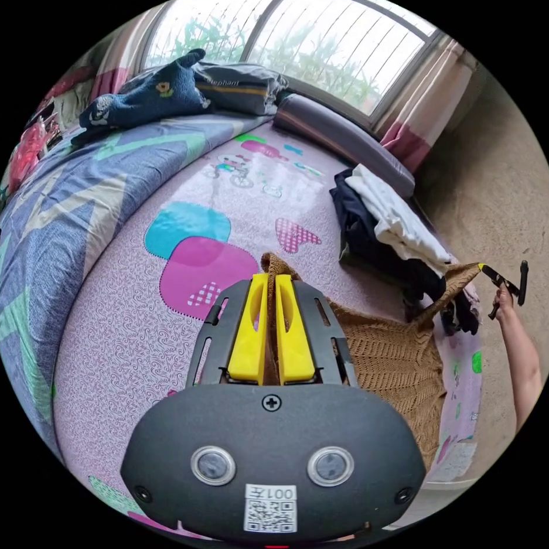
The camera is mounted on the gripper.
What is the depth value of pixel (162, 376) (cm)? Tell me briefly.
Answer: Pixel (162, 376) appears at a camera distance of 15.1 cm.
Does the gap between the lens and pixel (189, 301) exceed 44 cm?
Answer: no
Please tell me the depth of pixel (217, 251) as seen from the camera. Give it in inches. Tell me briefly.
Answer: Measured from the camera, pixel (217, 251) is 10.1 in away.
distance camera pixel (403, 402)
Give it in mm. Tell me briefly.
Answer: Measured from the camera, pixel (403, 402) is 217 mm away.
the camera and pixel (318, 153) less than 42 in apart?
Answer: yes
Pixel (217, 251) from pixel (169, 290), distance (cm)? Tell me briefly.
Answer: In the real scene, pixel (217, 251) and pixel (169, 290) are separated by 9.6 cm, point to point.
